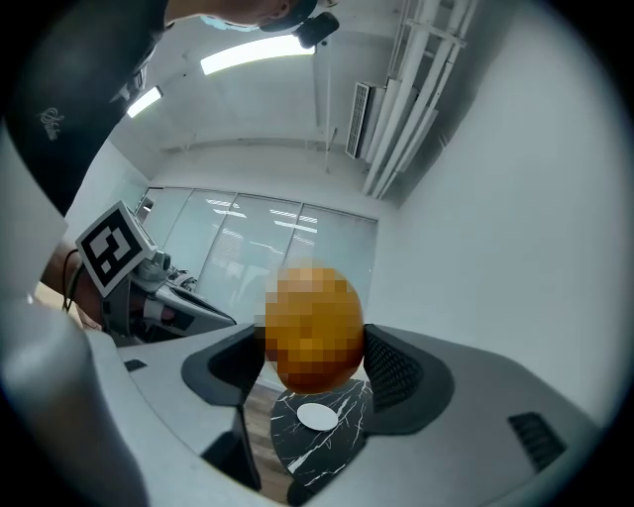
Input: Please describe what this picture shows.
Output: A gripper holds a rounded orange object above a dark marble-patterned table with a white item on it, in a room with pale walls and glass panels.
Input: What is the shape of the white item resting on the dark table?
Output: The white item appears round.
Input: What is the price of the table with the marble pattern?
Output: The photo cannot show that.
Input: What's the depth to the food @ (315,326)?
Output: 0.07 meters
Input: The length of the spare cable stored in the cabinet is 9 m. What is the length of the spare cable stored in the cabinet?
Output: It is 9 m.
